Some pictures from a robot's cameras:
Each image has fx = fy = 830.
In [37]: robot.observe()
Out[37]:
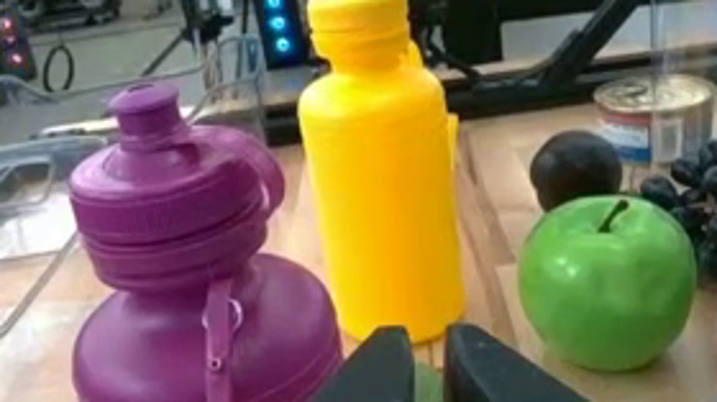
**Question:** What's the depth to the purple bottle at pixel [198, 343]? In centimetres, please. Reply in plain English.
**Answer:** In camera coordinates, the purple bottle at pixel [198, 343] has a depth of 19.6 centimeters.

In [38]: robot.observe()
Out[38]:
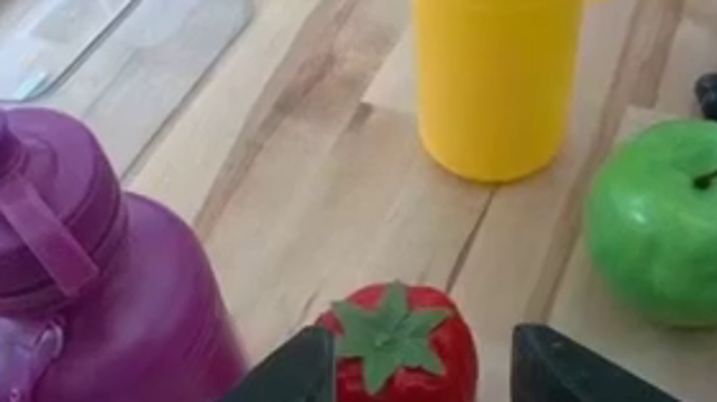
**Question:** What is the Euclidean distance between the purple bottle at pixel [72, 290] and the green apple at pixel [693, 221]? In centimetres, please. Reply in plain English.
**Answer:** The distance of the purple bottle at pixel [72, 290] from the green apple at pixel [693, 221] is about 21.9 centimeters.

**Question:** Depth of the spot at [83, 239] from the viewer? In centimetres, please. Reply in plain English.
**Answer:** The spot at [83, 239] is at a depth of 18.3 centimeters.

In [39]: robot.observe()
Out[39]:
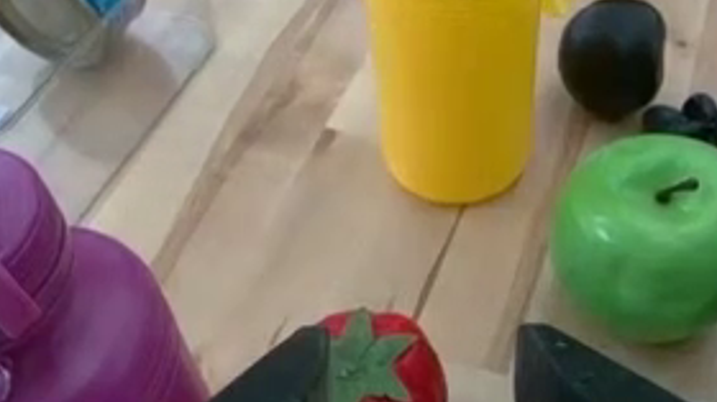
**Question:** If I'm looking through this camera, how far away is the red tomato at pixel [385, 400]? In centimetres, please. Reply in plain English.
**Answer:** The camera depth at the red tomato at pixel [385, 400] is 27.3 centimeters.

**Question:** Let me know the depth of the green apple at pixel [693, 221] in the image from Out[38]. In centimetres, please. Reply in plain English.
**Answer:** In camera coordinates, the green apple at pixel [693, 221] in the image from Out[38] has a depth of 30.0 centimeters.

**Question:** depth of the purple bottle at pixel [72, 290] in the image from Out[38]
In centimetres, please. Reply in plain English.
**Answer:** The photo places the purple bottle at pixel [72, 290] in the image from Out[38] at a depth of 17.9 centimeters.

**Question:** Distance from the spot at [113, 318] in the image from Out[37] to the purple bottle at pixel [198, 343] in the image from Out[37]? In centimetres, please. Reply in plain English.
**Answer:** As the crow flies, the purple bottle at pixel [198, 343] in the image from Out[37] to the spot at [113, 318] in the image from Out[37] is 2.5 centimeters.

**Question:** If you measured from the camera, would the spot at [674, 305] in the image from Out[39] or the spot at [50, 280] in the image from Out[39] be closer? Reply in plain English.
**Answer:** Comparing how far the spot at [674, 305] in the image from Out[39] and the spot at [50, 280] in the image from Out[39] are from the camera, the nearer is the spot at [50, 280] in the image from Out[39].

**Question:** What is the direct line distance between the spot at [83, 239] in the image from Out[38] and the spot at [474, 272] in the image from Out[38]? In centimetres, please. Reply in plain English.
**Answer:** The direct distance between the spot at [83, 239] in the image from Out[38] and the spot at [474, 272] in the image from Out[38] works out to 22.2 centimeters.

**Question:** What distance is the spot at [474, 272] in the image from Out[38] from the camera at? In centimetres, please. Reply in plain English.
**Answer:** The estimated depth of the spot at [474, 272] in the image from Out[38] from the camera is 37.3 centimeters.

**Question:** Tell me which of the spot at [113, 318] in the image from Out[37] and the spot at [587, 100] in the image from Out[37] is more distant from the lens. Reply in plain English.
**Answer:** Seen from the camera, of the spot at [113, 318] in the image from Out[37] and the spot at [587, 100] in the image from Out[37] the further one is the spot at [587, 100] in the image from Out[37].

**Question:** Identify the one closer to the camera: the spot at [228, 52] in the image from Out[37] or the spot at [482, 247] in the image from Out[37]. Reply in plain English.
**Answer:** Of the spot at [482, 247] in the image from Out[37] and the spot at [228, 52] in the image from Out[37], the one nearer the lens is the spot at [482, 247] in the image from Out[37].

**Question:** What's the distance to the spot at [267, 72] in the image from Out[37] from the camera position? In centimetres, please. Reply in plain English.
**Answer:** The z-distance from the camera to the spot at [267, 72] in the image from Out[37] is 102.4 centimeters.

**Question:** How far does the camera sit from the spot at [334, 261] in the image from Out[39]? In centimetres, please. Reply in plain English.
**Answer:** The depth of the spot at [334, 261] in the image from Out[39] is 38.8 centimeters.

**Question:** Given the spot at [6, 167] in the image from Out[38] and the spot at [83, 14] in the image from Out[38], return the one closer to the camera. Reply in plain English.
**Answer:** Checking the spot at [6, 167] in the image from Out[38] against the spot at [83, 14] in the image from Out[38], the one with less depth is the spot at [6, 167] in the image from Out[38].

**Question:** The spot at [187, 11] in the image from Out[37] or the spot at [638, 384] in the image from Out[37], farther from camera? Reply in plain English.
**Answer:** As for the spot at [187, 11] in the image from Out[37] and the spot at [638, 384] in the image from Out[37], the farther away is the spot at [187, 11] in the image from Out[37].

